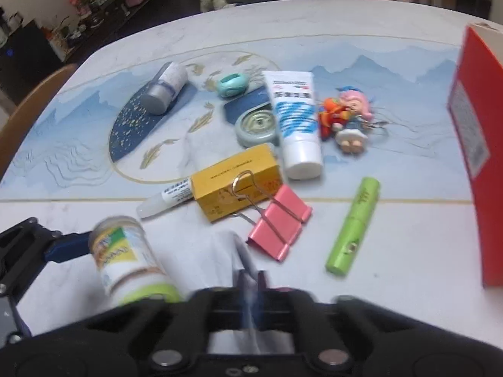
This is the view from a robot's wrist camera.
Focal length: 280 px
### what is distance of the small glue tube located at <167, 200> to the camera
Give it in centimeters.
Approx. 24.9 cm

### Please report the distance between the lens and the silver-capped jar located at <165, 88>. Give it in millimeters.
Approx. 316 mm

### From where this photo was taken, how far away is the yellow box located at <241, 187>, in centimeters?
Approx. 22.2 cm

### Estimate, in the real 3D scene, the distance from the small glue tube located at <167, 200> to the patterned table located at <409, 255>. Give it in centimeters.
Approx. 21.1 cm

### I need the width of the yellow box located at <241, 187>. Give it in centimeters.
Approx. 4.3 cm

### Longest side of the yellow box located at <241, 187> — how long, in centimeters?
Approx. 7.0 cm

